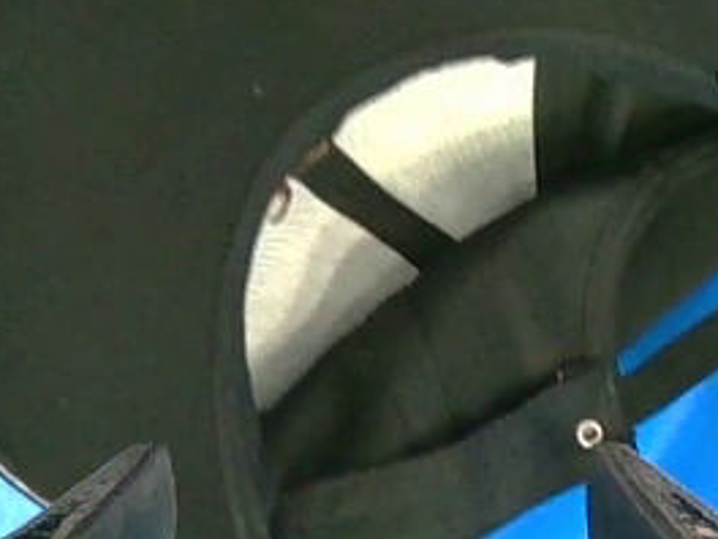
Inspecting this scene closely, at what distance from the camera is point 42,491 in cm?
18.7

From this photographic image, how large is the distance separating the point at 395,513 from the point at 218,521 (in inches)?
2.39

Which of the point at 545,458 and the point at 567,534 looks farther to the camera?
the point at 567,534

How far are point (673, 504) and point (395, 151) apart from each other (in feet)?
0.633

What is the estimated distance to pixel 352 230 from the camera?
0.983 feet

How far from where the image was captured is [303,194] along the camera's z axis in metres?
0.292

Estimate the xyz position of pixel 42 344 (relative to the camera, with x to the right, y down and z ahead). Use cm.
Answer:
(-5.6, 1.3, 18.8)

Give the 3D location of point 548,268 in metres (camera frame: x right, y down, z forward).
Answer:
(0.052, 0.000, 0.290)

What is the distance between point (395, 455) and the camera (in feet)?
0.899

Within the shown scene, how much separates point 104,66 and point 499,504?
160 mm

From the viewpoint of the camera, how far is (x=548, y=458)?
29.3 cm

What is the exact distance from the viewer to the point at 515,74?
300mm

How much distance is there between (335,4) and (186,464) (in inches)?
3.75

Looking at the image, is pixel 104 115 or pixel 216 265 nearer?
pixel 104 115

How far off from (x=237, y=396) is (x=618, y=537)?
117 millimetres

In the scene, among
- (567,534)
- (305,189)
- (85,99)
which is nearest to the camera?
(85,99)

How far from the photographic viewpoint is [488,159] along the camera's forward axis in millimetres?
306

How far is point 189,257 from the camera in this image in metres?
0.208

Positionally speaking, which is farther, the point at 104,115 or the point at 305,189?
the point at 305,189

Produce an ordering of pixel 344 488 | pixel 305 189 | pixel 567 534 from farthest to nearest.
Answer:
pixel 567 534 → pixel 305 189 → pixel 344 488

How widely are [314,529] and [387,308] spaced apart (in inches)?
2.47

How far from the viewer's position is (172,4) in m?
0.186

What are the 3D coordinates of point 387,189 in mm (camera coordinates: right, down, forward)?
(8, -22, 299)
